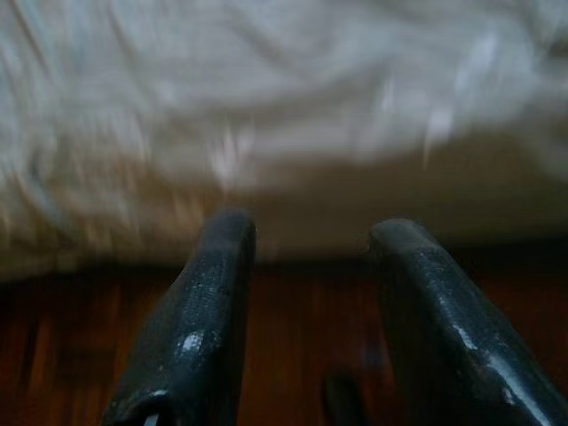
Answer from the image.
**Question:** I want to know how far the surface at (195, 52) is from the camera.
[a] 15.6 inches [b] 8.0 inches [c] 30.4 inches
**Answer:** [a]

**Question:** Checking: how far is the surface at (556, 169) from my camera right now?
[a] 12.7 inches [b] 23.7 inches
**Answer:** [a]

**Question:** Depth ordering question: the surface at (47, 33) in front of the surface at (283, 202) relative to the camera?
[a] No [b] Yes
**Answer:** [a]

